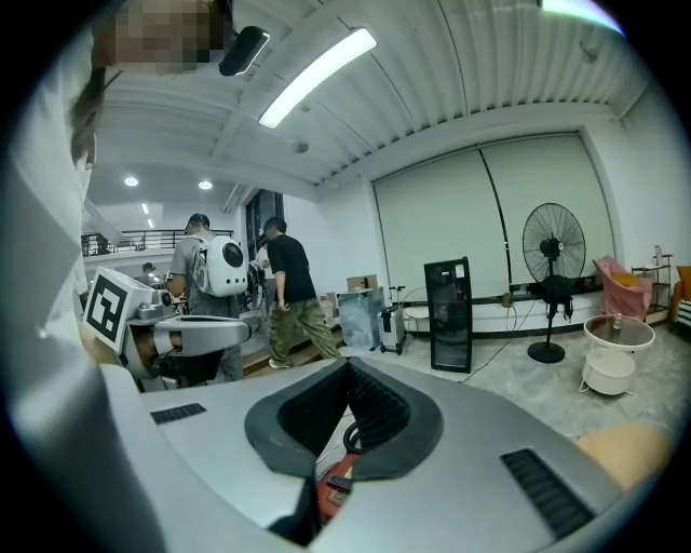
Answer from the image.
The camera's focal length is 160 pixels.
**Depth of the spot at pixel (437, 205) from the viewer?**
217 cm.

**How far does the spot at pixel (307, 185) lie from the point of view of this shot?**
301 cm.

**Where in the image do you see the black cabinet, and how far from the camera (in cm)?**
(447, 313), 134 cm

